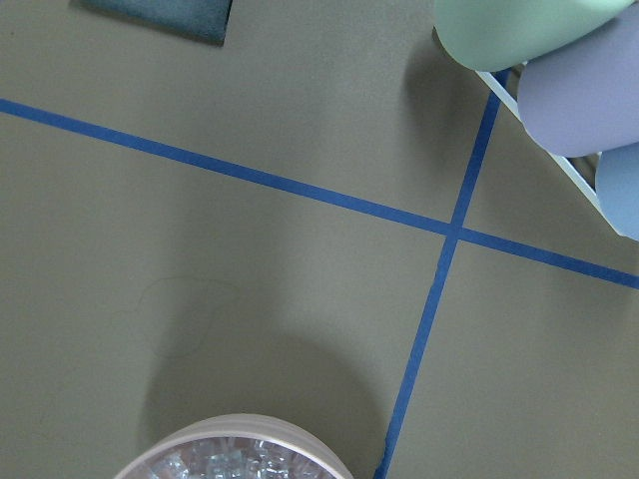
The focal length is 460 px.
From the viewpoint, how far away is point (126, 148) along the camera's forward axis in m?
0.365

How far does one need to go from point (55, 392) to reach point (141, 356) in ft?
0.259

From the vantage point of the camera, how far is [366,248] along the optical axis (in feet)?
1.205

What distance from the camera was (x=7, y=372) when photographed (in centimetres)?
37.9

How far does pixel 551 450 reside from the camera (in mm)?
376

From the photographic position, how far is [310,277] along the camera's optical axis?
0.370m

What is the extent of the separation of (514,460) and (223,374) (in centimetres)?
24.9

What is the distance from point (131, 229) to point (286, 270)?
0.420 feet

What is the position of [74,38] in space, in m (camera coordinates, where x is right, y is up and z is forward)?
(-0.192, 0.156, 0.359)

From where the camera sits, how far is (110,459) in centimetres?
38.3

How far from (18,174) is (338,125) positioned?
0.258m

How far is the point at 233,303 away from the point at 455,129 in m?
0.224

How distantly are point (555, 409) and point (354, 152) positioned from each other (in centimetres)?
26.4

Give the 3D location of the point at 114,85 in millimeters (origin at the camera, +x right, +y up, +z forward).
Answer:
(-162, 120, 361)

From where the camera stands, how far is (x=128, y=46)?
14.14 inches

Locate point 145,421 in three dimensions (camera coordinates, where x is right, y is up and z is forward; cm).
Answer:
(-14.4, -15.1, 38.0)

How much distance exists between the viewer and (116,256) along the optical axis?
371mm

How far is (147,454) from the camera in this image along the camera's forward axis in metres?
0.285
